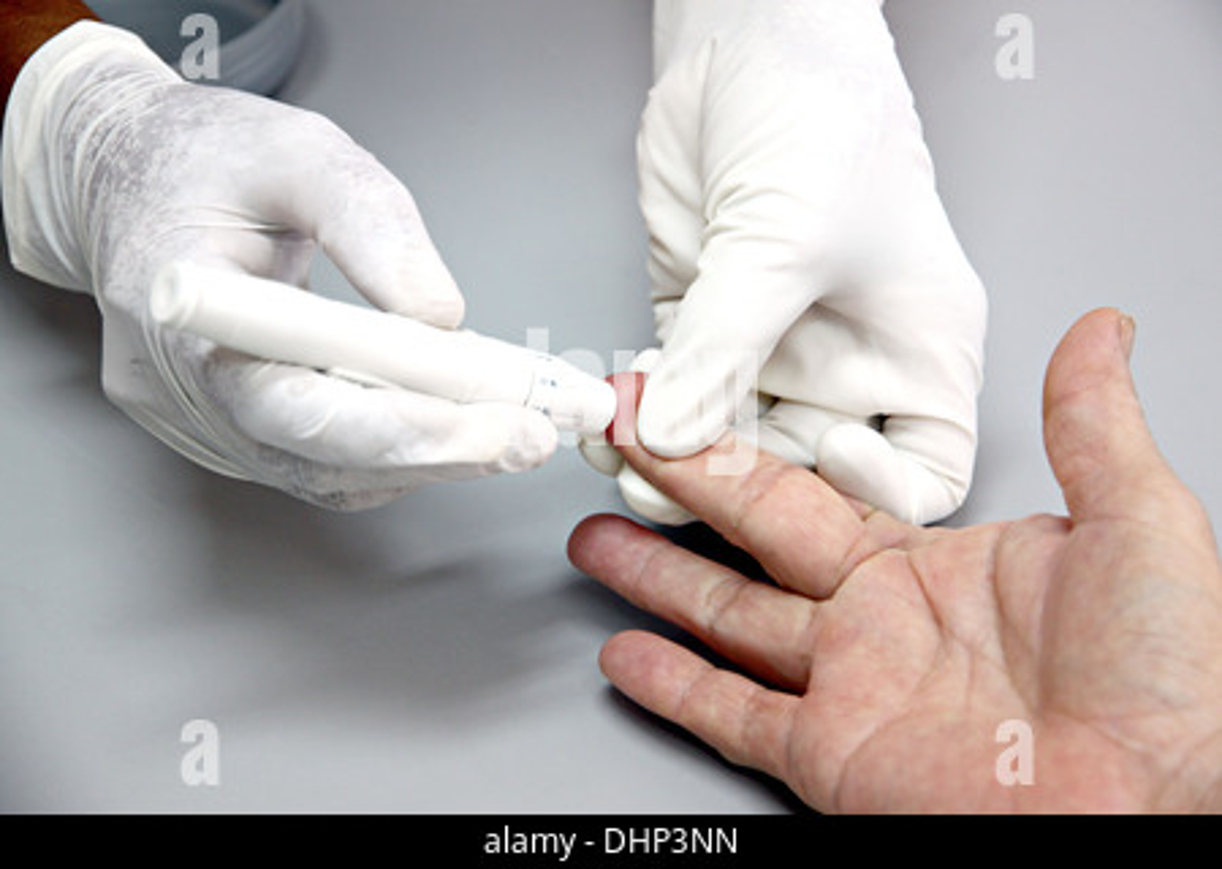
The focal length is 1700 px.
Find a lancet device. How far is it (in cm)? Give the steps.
Location: (373, 346)
Edges: (156, 291), (612, 405)
Span in pixels = sqrt((612 - 156)^2 + (405 - 291)^2) = 470 px
True span ≈ 11.0 cm
Depth = focal length * true span / span in pixels = 1700 * 11.0 / 470 = 39.8 cm
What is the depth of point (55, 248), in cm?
48.7
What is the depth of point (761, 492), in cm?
43.9
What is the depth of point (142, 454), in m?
0.48
